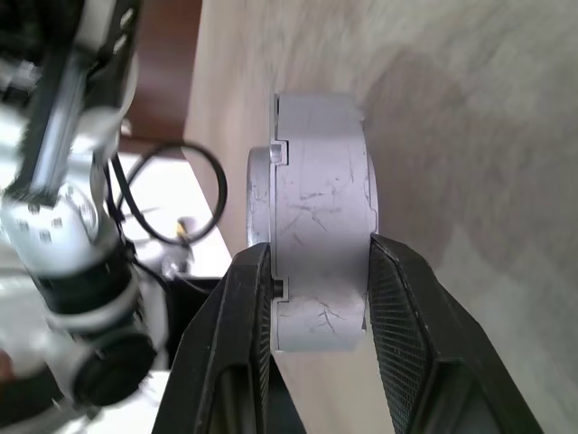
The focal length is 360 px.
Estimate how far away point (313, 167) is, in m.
0.096
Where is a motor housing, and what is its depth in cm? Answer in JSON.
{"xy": [321, 217], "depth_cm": 9.1}
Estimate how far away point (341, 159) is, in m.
0.097
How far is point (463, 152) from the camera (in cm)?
11.1
